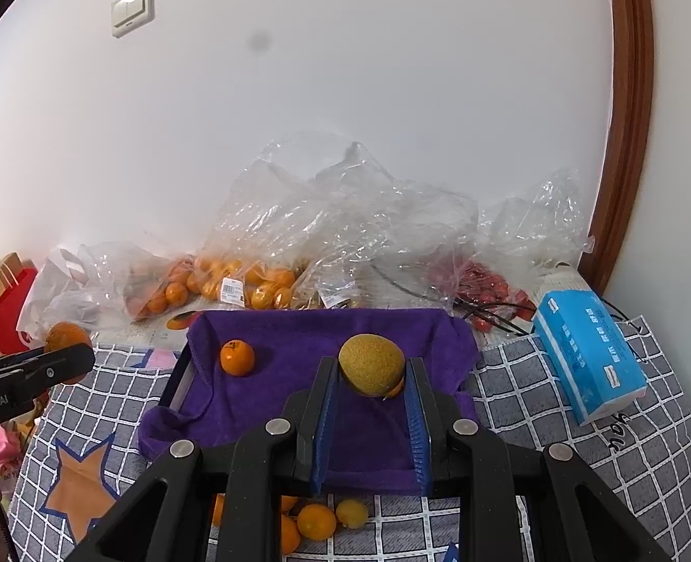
Query: Compute the norm of the vector from the grey checked cloth at (598, 456) to the yellow-green fruit at (372, 364). Reply in plain English.
Result: About 29.4 cm apart.
Query: As seen in the photo, which lies farther from the camera: the plain white wall at (366, 90) or the grey checked cloth at (598, 456)? Reply in plain English.
Result: My answer is the plain white wall.
Query: Let me know the depth of the yellow-green fruit at (372, 364). Reply in plain English.
Result: Its depth is about 11.1 cm.
Query: Say the depth of the surface at (205, 138). Reply in plain English.
Result: Close to 42.2 cm.
Query: Which one is less deep in the scene, the surface at (407, 342) or the surface at (419, 437)? Reply in plain English.
Result: Should be the surface at (419, 437).
Query: How far away does the surface at (171, 392) sit from the point where this was shot? Reply in plain English.
Result: It's about 31.8 cm away.
Query: How far is the surface at (519, 56) from me, looking through this camera? Reply in plain English.
Result: Its depth is about 32.0 cm.
